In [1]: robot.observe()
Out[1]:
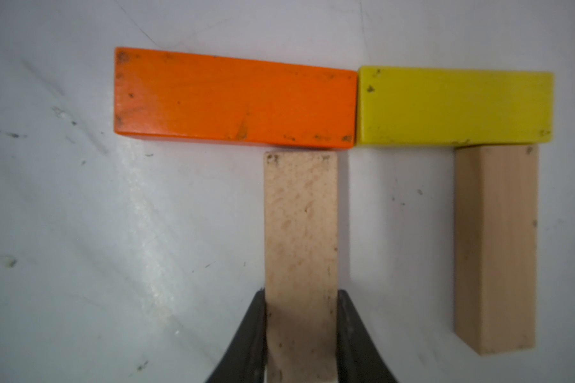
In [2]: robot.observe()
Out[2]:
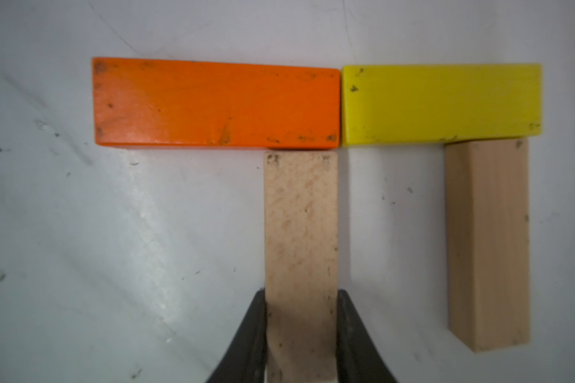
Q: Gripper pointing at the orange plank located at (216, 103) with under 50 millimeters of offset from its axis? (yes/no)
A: no
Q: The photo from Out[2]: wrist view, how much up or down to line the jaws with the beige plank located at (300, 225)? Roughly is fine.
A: 36 millimeters up
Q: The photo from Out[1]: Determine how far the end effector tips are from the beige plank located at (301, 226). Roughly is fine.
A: 37 millimeters
